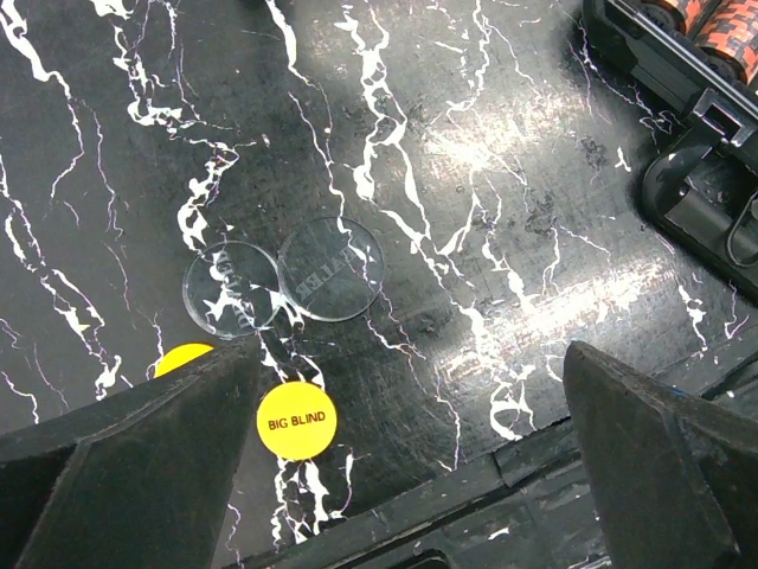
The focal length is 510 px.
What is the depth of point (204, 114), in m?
0.304
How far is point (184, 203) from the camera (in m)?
0.305
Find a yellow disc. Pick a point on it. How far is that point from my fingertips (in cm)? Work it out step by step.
Where the fingertips would meet: at (410, 350), depth ≈ 14.9 cm
Yellow disc: at (296, 415), depth ≈ 31.0 cm
Ahead = object depth - fingertip depth = 31.0 - 14.9 = 16.1 cm
Right of the fingertips ≈ -7.1 cm
Down from the fingertips ≈ 5.9 cm
Distance = √(ahead² + right² + down²) = √(16.1² + (-7.1)² + 5.9²) = 18.6 cm
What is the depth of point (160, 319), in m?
0.307
